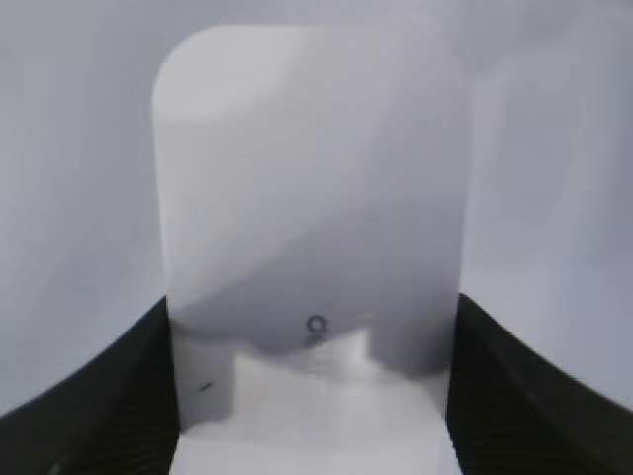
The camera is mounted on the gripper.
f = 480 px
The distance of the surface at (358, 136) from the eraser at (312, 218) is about 1.9 cm.
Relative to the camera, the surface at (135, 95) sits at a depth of 20.7 cm.
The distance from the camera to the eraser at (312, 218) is 9.7 cm.
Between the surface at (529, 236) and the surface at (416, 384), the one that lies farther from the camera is the surface at (529, 236).
